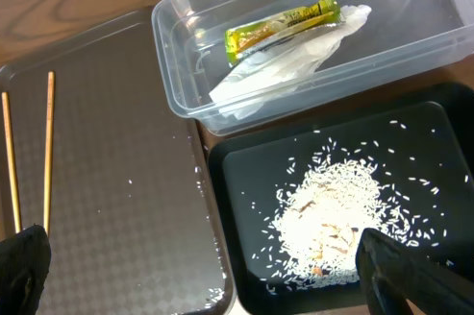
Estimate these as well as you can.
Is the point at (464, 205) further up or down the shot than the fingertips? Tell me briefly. In the shot, the point at (464, 205) appears further up.
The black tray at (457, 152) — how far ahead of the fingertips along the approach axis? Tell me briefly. About 22 centimeters, forward only.
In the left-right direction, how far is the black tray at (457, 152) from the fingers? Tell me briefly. My estimate is 27 centimeters right.
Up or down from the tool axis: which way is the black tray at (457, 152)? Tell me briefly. It's down in the gripper's frame.
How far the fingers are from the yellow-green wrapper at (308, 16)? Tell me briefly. Estimated at 34 centimeters.
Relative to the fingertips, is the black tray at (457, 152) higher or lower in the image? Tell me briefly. In the image, the black tray at (457, 152) appears higher than the fingertips.
